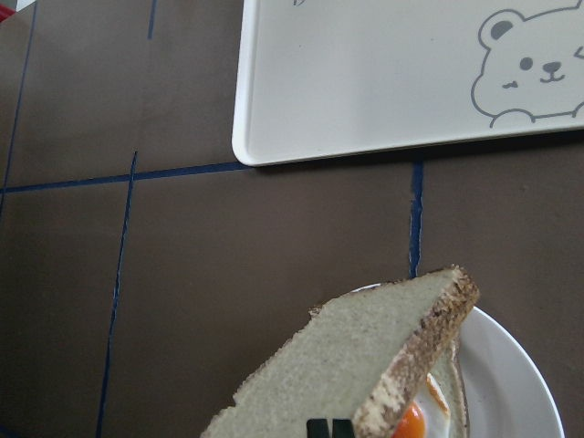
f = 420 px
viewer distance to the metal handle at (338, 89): Metal handle not found
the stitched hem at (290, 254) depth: No stitched hem in this image
the point at (265, 29) range from camera: 48.7 cm
bread in frame: 1
depth at the point at (57, 34): 79.2 cm
